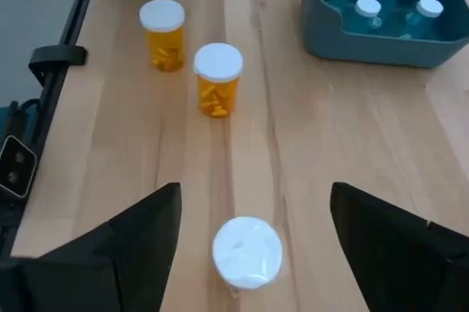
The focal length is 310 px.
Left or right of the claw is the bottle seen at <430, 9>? Right.
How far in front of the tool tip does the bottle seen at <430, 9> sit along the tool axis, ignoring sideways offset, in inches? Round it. 11 inches.
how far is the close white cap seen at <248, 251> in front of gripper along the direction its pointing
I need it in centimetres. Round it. 6 centimetres.
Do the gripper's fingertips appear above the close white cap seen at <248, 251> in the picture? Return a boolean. True.
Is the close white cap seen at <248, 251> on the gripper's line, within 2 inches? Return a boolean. False
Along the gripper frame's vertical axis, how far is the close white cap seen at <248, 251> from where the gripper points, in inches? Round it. 3 inches down.
